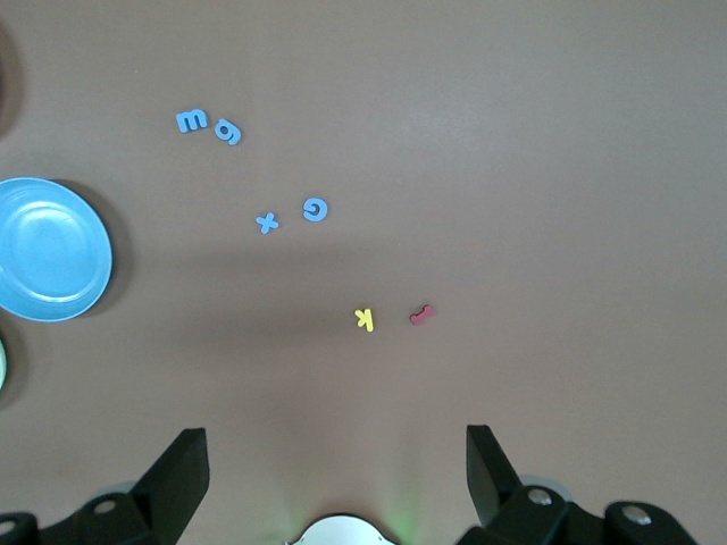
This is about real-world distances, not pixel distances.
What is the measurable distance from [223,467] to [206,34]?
0.626 m

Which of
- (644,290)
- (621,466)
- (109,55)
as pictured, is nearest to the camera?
(109,55)

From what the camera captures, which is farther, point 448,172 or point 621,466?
point 621,466

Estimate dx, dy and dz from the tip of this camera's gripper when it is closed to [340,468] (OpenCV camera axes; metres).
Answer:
(-0.030, 0.246, 0.525)

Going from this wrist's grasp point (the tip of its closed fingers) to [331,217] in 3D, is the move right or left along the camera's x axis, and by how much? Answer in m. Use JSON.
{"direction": "left", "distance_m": 0.037}

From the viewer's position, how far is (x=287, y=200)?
1.966 feet

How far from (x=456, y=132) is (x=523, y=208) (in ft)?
0.452

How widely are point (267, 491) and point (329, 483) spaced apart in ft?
0.334

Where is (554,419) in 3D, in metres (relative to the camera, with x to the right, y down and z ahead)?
(0.288, 0.222, 0.667)

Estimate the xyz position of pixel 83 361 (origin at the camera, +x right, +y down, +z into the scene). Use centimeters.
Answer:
(-42.5, 13.1, 65.5)

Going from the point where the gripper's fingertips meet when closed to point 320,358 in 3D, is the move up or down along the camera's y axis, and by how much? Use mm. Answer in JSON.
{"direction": "down", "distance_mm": 64}

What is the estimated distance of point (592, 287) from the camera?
2.039ft

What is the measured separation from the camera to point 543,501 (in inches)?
3.97

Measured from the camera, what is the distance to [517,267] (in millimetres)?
616

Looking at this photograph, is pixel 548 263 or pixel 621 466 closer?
pixel 548 263

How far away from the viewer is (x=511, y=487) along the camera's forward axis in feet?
0.367

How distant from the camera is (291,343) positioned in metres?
0.644

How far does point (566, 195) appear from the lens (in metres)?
0.594

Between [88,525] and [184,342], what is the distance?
58.8cm

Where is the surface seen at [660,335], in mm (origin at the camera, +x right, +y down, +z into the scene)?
(429, 89, 635)

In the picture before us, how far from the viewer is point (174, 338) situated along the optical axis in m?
0.645

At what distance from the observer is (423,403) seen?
66.3 centimetres

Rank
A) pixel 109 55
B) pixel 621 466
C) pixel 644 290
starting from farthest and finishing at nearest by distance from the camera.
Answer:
pixel 621 466
pixel 644 290
pixel 109 55

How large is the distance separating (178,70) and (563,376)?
2.247 ft

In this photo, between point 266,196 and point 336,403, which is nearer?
point 266,196

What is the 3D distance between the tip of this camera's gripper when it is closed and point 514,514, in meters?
0.080

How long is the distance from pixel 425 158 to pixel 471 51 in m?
0.144
